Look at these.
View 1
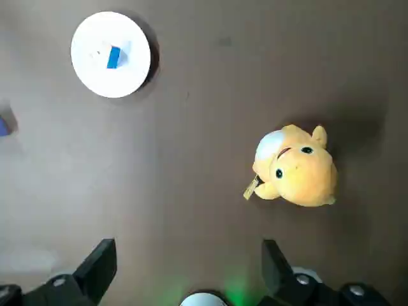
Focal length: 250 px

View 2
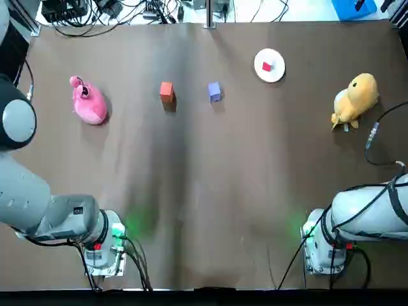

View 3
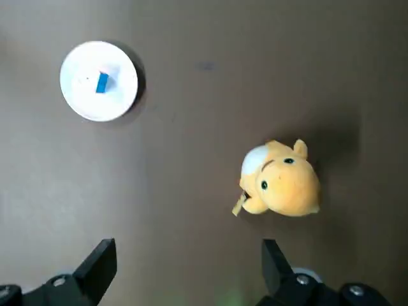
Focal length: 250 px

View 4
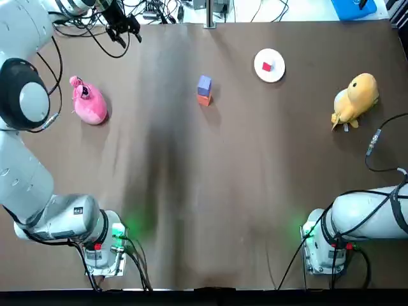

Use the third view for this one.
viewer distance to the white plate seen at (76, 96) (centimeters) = 60
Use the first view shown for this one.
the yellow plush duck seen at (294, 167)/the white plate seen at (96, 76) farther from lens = white plate
